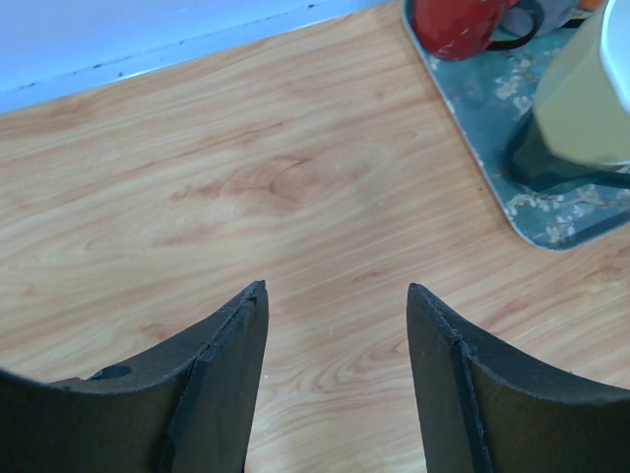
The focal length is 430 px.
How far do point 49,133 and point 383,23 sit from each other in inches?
13.39

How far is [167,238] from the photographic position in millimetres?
381

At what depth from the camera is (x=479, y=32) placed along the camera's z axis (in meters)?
0.38

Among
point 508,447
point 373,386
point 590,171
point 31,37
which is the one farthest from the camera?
point 31,37

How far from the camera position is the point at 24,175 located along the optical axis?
1.285ft

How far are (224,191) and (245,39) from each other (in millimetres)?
165

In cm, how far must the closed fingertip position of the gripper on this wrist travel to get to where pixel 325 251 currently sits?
23.1

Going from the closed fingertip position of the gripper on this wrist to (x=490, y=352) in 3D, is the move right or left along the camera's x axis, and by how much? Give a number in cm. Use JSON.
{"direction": "right", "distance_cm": 2.9}

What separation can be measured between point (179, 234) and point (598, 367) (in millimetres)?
389

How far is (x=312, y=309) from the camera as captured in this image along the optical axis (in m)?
0.37

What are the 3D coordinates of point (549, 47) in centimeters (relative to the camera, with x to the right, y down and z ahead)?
(24.6, -19.7, 42.9)

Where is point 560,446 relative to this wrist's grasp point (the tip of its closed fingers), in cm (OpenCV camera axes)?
(2.3, 0.7, -9.9)

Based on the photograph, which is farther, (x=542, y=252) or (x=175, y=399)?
(x=542, y=252)

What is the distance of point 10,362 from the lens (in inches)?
13.93

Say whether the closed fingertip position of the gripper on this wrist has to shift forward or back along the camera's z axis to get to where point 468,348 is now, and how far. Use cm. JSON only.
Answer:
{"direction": "back", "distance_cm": 6.2}

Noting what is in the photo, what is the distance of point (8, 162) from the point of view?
394mm

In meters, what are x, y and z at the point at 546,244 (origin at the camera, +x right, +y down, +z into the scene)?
(0.215, 0.008, 0.382)

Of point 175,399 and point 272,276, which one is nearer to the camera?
point 175,399

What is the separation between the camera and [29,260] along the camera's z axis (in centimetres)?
37.4

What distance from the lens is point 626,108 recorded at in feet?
0.57

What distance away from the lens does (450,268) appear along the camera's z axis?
378 mm

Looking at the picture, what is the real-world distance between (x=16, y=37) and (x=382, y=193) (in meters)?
0.34

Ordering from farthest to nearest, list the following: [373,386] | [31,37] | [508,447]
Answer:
[31,37] > [373,386] > [508,447]

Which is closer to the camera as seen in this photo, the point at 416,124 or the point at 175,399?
the point at 175,399

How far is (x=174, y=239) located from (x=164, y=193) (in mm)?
44

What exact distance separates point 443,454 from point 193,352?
0.06 m

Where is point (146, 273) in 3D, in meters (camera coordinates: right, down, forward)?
(-0.144, 0.032, 0.373)
